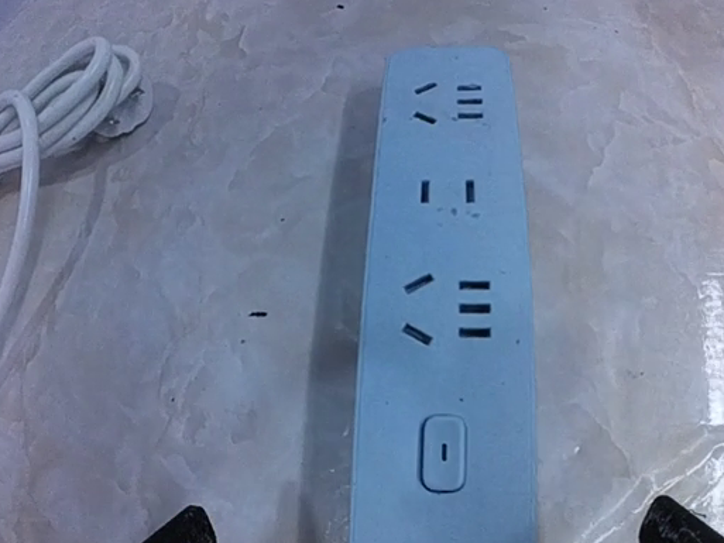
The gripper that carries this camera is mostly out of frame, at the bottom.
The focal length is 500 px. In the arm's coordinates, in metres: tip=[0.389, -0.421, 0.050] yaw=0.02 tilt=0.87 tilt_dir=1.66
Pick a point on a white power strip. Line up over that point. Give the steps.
White power strip: pixel (442, 516)
Going straight down, the gripper lands at: (430, 531)
Offset right in the picture ≈ 0.003 m
Offset up in the picture ≈ 0.003 m
Picture right, in the arm's axes = (cos(yaw), sin(yaw)) = (cos(0.02), sin(0.02)) = (1.000, 0.020)
Picture up, in the arm's axes = (-sin(yaw), cos(yaw)) = (-0.020, 1.000)
Move = offset right · picture right + offset up · picture up = 0.003 · (1.000, 0.020) + 0.003 · (-0.020, 1.000) = (0.003, 0.003) m
Goal = tip + move = (0.389, -0.421) + (0.003, 0.003) = (0.392, -0.418) m
Distance to move = √(0.003² + 0.003²) = 0.004 m
Lined up already (within 0.02 m)? 0.004 < 0.02, so yes
